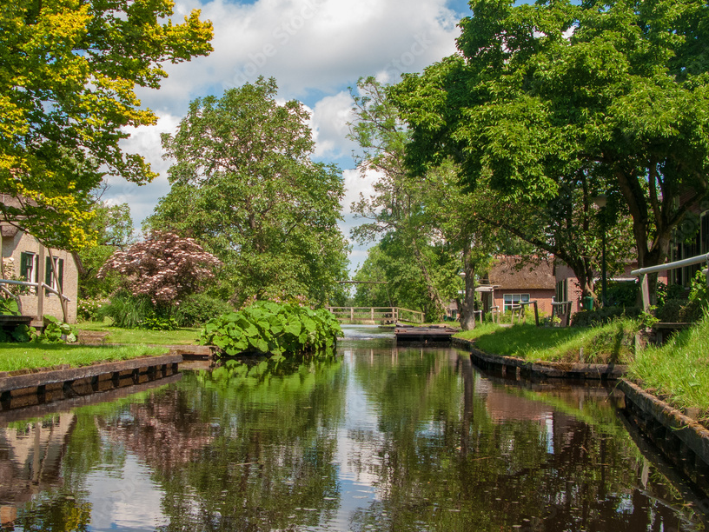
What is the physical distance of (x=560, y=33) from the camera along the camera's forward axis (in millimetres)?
20681

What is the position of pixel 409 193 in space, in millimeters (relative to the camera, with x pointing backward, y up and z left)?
(-51298, 5158, -3902)

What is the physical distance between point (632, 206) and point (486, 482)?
18.0m

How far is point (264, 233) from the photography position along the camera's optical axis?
40451mm

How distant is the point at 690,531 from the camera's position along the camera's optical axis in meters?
5.59

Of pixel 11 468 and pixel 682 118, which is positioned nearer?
pixel 11 468

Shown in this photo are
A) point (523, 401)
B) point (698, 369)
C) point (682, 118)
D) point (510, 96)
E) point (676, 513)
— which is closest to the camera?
point (676, 513)

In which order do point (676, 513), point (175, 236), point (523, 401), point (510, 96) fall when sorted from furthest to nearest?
point (175, 236), point (510, 96), point (523, 401), point (676, 513)

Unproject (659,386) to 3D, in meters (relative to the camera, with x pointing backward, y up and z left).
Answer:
(-10.15, -1.66, -4.19)

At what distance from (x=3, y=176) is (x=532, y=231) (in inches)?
691

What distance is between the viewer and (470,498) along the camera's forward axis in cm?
626

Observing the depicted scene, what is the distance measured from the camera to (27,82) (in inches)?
620

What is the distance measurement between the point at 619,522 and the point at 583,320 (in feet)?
62.3

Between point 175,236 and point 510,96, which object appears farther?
point 175,236

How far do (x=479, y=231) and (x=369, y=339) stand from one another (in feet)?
54.1

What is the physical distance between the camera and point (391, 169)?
52380mm

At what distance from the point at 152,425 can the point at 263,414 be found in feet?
5.84

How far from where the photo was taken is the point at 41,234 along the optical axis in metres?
17.6

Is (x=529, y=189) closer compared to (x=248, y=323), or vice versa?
(x=529, y=189)

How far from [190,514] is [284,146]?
1518 inches

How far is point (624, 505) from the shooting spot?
20.5 feet

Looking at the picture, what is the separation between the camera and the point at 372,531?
533 centimetres

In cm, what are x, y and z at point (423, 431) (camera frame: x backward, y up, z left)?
(-982, -224, -93)
